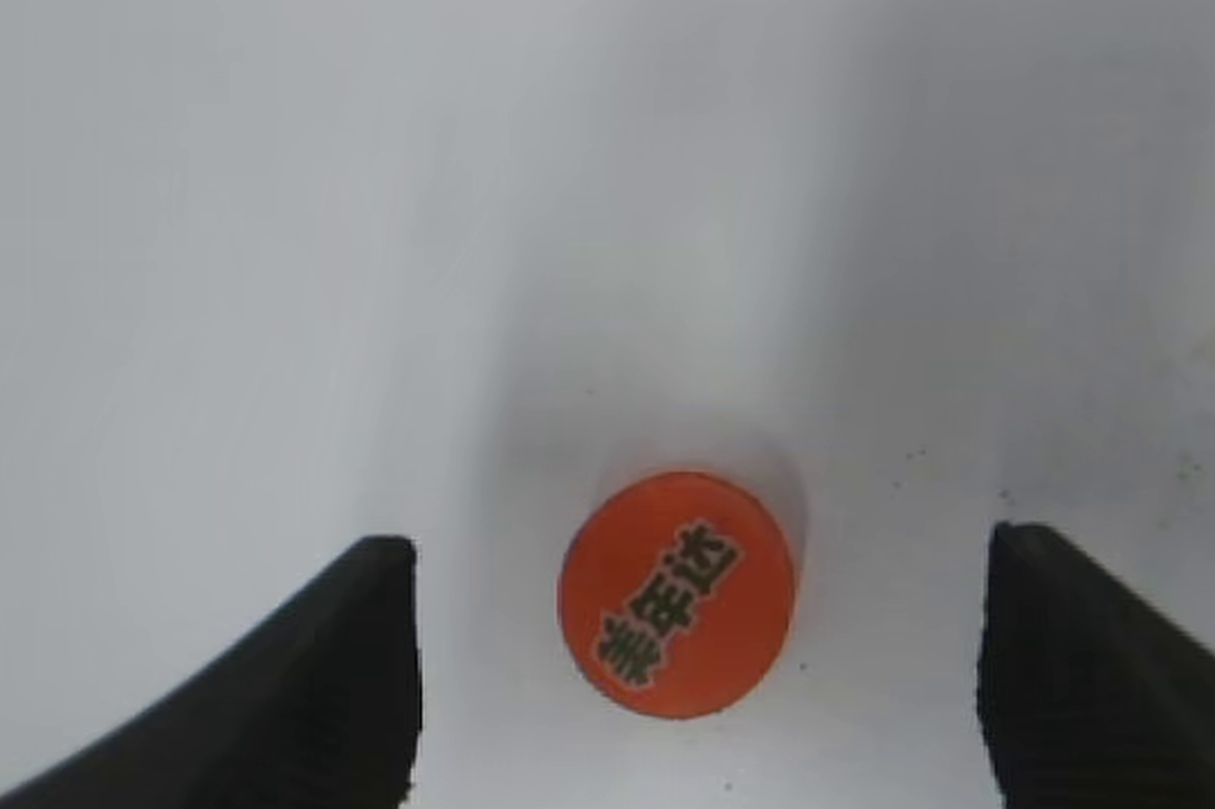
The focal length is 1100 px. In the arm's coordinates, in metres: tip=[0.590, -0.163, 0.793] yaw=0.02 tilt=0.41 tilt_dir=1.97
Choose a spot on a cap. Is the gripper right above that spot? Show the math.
Cap: pixel (677, 592)
Spot straight below the gripper: (724, 577)
Error right in the picture: about -0.006 m
Error up in the picture: about -0.002 m
Picture right, in the arm's axes = (cos(yaw), sin(yaw)) = (cos(0.02), sin(0.02)) = (1.000, 0.020)
Picture up, in the arm's axes = (-sin(yaw), cos(yaw)) = (-0.020, 1.000)
Move = error right * picture right + error up * picture up = -0.006 * (1.000, 0.020) + (-0.002) * (-0.020, 1.000) = (-0.006, -0.002) m
Goal = tip + move = (0.590, -0.163) + (-0.006, -0.002) = (0.584, -0.165) m
Length of the move = sqrt((-0.006)^2 + (-0.002)^2) = 0.006 m
Lined up (within 0.02 m)? 0.006 < 0.02, so yes
